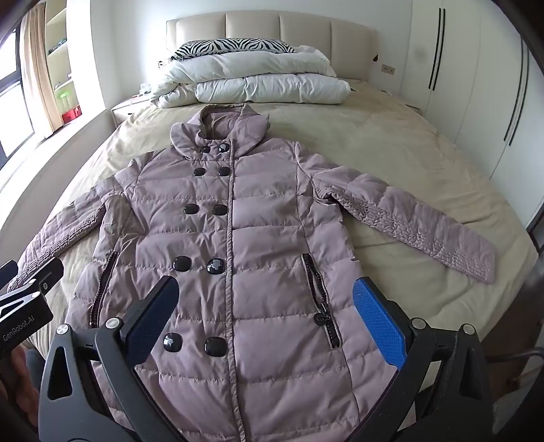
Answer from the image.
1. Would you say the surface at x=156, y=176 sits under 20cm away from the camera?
no
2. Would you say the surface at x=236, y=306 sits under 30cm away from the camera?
yes
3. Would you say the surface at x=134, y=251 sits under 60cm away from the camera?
yes
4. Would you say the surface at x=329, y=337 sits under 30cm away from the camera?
yes
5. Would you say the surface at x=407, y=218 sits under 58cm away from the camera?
yes
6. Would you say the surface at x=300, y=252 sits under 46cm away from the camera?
yes
